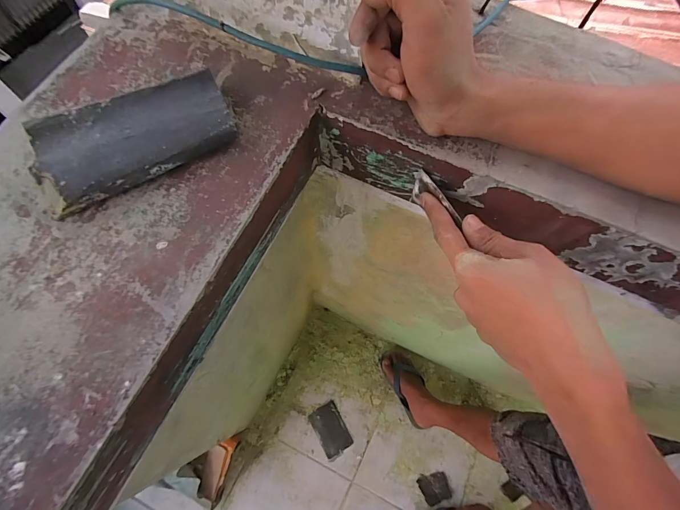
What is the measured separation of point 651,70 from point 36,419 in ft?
1.870

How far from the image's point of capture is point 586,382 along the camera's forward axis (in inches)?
7.70

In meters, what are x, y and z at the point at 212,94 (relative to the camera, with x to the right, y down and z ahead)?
(-0.100, -0.126, 0.263)

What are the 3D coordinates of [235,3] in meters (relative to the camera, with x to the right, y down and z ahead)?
(-0.088, -0.211, 0.282)

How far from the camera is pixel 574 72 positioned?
32.1cm

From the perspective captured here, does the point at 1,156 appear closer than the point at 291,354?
Yes

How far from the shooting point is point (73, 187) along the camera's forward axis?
22.8cm

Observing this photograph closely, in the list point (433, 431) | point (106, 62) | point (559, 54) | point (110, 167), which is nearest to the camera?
point (110, 167)

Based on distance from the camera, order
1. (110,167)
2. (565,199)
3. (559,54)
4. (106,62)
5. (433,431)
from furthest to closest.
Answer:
(433,431) > (559,54) > (106,62) > (565,199) > (110,167)

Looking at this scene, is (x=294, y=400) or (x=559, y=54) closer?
(x=559, y=54)

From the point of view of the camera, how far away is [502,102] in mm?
239

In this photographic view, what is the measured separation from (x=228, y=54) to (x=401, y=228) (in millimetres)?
304

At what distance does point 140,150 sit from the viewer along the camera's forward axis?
240mm

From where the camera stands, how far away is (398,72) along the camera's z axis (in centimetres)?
23.9

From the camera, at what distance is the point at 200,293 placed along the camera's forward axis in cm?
23.0

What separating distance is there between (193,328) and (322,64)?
233 millimetres

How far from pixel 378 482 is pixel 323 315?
51.2 cm

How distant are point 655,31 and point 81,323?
267.3cm

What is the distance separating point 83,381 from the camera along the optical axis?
0.669 ft

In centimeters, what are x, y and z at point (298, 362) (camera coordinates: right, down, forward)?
(-13.3, 34.7, 108.7)

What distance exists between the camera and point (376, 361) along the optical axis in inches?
43.28

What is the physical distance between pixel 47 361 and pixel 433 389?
3.456 feet
